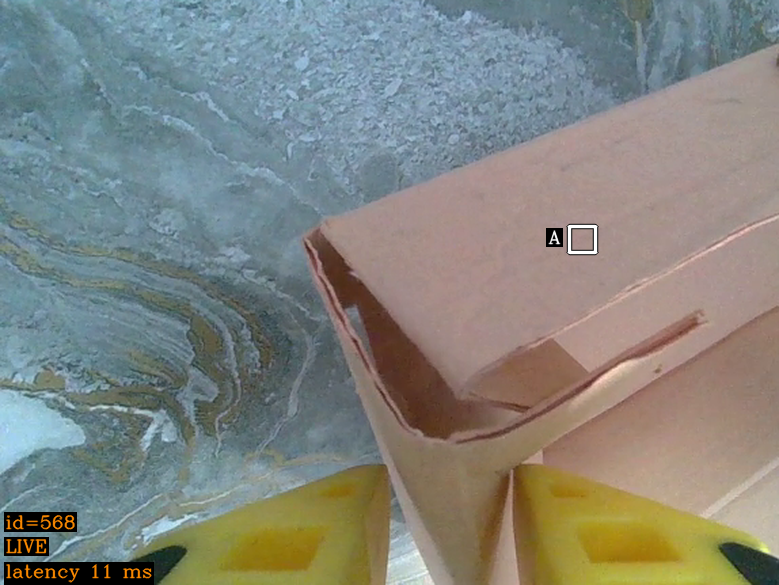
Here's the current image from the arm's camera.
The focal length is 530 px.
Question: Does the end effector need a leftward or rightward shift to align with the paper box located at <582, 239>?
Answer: right

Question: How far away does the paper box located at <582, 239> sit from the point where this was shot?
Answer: 7.3cm

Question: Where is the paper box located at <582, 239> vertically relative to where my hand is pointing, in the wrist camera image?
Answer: up by 4.7cm

